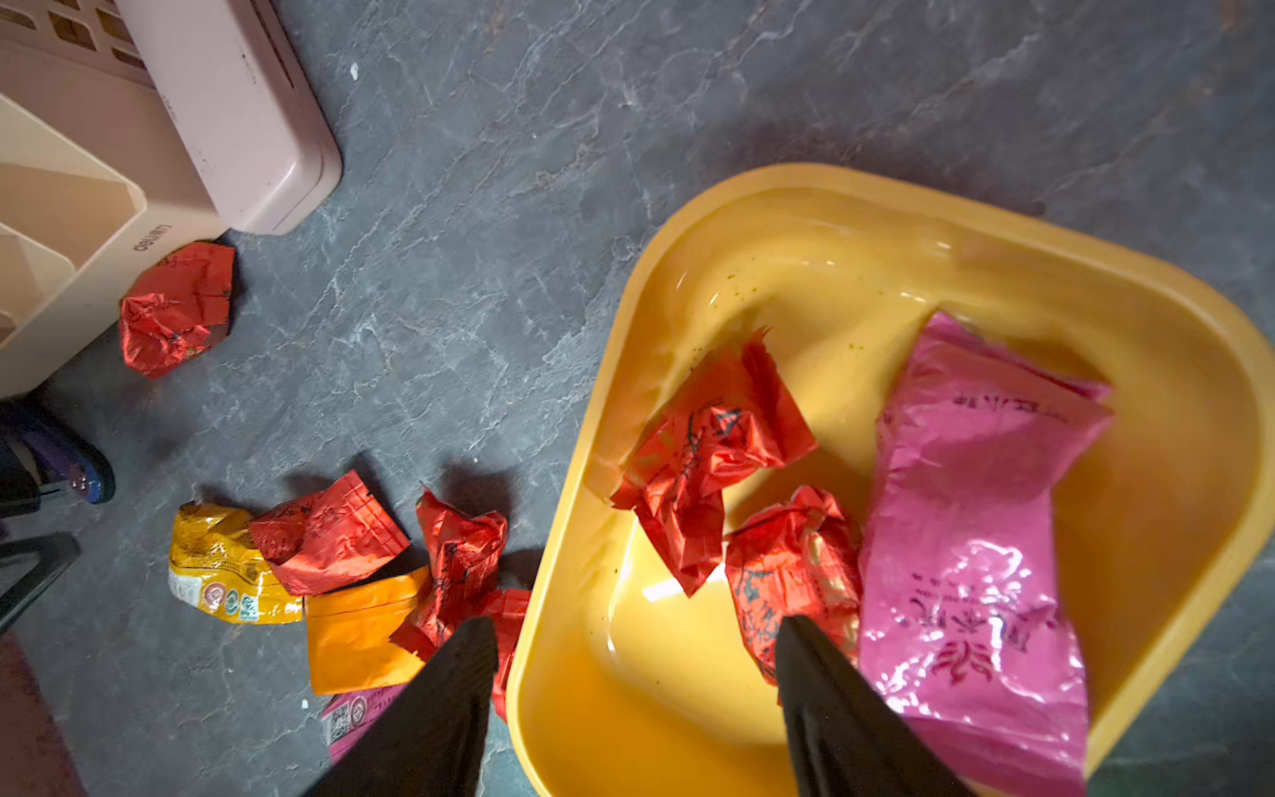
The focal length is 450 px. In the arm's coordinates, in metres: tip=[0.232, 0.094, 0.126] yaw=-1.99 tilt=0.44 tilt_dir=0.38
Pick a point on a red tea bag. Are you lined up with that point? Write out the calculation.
Red tea bag: pixel (728, 430)
Where the gripper would land: (699, 505)
Gap right in the picture ≈ 0.010 m
Gap up in the picture ≈ 0.029 m
Picture right, in the arm's axes = (cos(yaw), sin(yaw)) = (cos(-1.99), sin(-1.99)) = (-0.407, -0.913)
Picture up, in the arm's axes = (-sin(yaw), cos(yaw)) = (0.913, -0.407)
Move = gap right × picture right + gap up × picture up = 0.010 × (-0.407, -0.913) + 0.029 × (0.913, -0.407) = (0.022, -0.021) m
Goal = tip + move = (0.232, 0.094) + (0.022, -0.021) = (0.254, 0.073) m
Distance to move = √(0.022² + (-0.021)²) = 0.030 m
Lined up (within 0.02 m)? 0.030 ≥ 0.02, so no
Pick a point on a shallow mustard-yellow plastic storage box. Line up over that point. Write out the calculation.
Shallow mustard-yellow plastic storage box: pixel (825, 253)
Where the gripper would land: (699, 505)
Gap right in the picture ≈ 0.040 m
Gap up in the picture ≈ 0.088 m
Picture right, in the arm's axes = (cos(yaw), sin(yaw)) = (cos(-1.99), sin(-1.99)) = (-0.407, -0.913)
Picture up, in the arm's axes = (-sin(yaw), cos(yaw)) = (0.913, -0.407)
Move = gap right × picture right + gap up × picture up = 0.040 × (-0.407, -0.913) + 0.088 × (0.913, -0.407) = (0.064, -0.072) m
Goal = tip + move = (0.232, 0.094) + (0.064, -0.072) = (0.296, 0.022) m
Distance to move = √(0.064² + (-0.072)²) = 0.096 m
Lined up before the move (within 0.02 m)? 0.096 ≥ 0.02, so no
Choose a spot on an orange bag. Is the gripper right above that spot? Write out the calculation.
Orange bag: pixel (352, 618)
Where the gripper would land: (699, 505)
Gap right in the picture ≈ -0.206 m
Gap up in the picture ≈ -0.100 m
Picture right, in the arm's axes = (cos(yaw), sin(yaw)) = (cos(-1.99), sin(-1.99)) = (-0.407, -0.913)
Picture up, in the arm's axes = (-sin(yaw), cos(yaw)) = (0.913, -0.407)
Move = gap right × picture right + gap up × picture up = -0.206 × (-0.407, -0.913) + (-0.100) × (0.913, -0.407) = (-0.007, 0.229) m
Goal = tip + move = (0.232, 0.094) + (-0.007, 0.229) = (0.225, 0.323) m
Distance to move = √((-0.007)² + 0.229²) = 0.229 m
Lined up (within 0.02 m)? 0.229 ≥ 0.02, so no
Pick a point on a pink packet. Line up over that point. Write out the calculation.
Pink packet: pixel (971, 662)
Where the gripper would land: (699, 505)
Gap right in the picture ≈ 0.083 m
Gap up in the picture ≈ -0.027 m
Picture right, in the arm's axes = (cos(yaw), sin(yaw)) = (cos(-1.99), sin(-1.99)) = (-0.407, -0.913)
Picture up, in the arm's axes = (-sin(yaw), cos(yaw)) = (0.913, -0.407)
Move = gap right × picture right + gap up × picture up = 0.083 × (-0.407, -0.913) + (-0.027) × (0.913, -0.407) = (-0.058, -0.065) m
Goal = tip + move = (0.232, 0.094) + (-0.058, -0.065) = (0.174, 0.029) m
Distance to move = √((-0.058)² + (-0.065)²) = 0.087 m
Lined up before the move (within 0.02 m)? 0.087 ≥ 0.02, so no
